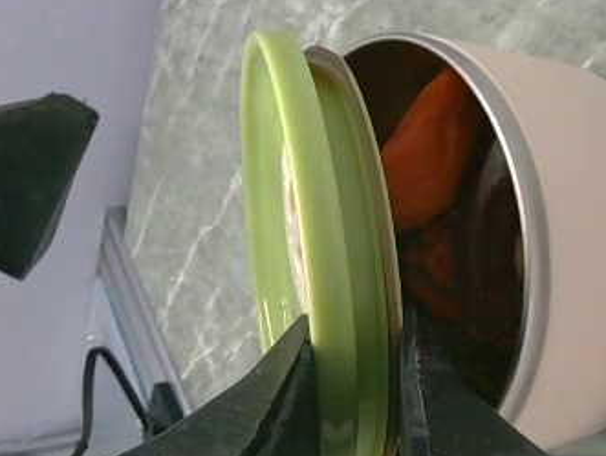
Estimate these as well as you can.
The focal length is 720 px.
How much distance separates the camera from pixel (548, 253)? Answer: 5.4 in
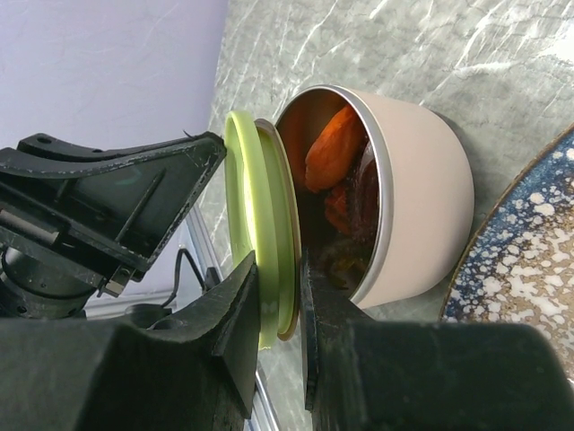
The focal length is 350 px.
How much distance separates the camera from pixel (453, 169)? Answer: 6.1 in
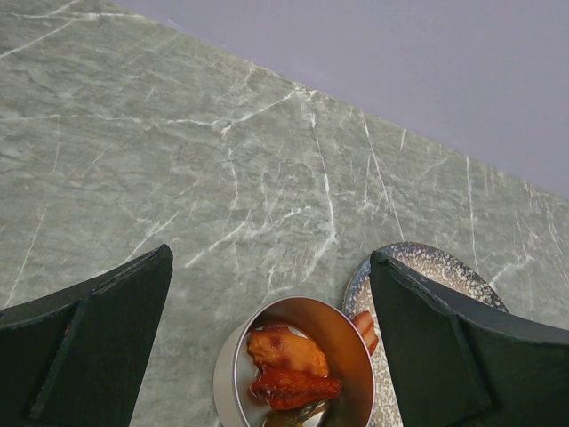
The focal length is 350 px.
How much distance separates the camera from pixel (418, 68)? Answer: 20.6 in
